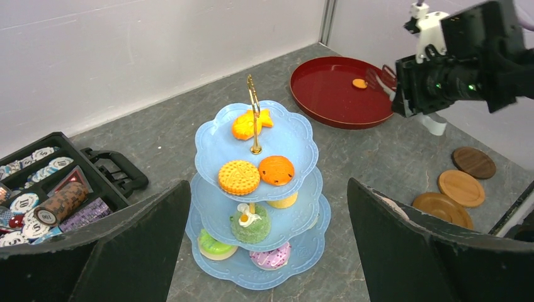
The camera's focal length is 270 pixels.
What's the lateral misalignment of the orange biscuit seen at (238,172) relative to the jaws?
3.5 cm left
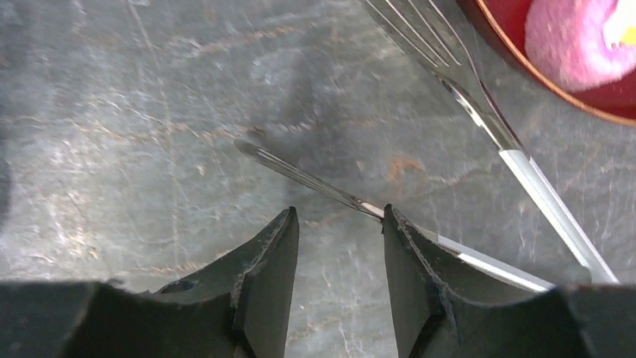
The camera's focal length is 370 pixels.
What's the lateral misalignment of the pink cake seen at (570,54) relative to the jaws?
10.4 cm right
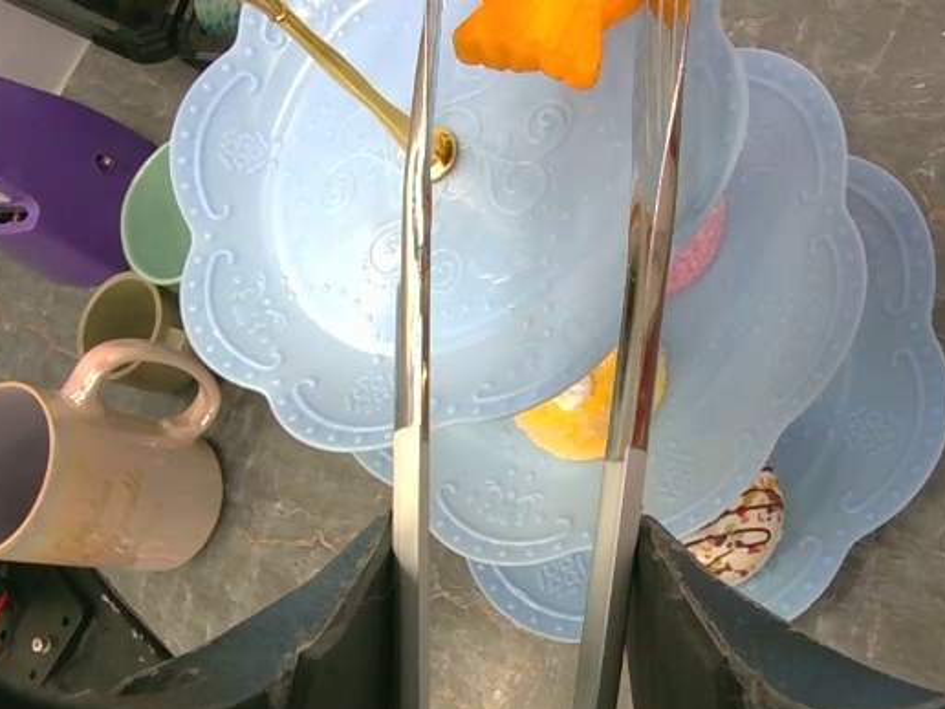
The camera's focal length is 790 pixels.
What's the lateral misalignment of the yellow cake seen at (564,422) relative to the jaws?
1.4 cm right
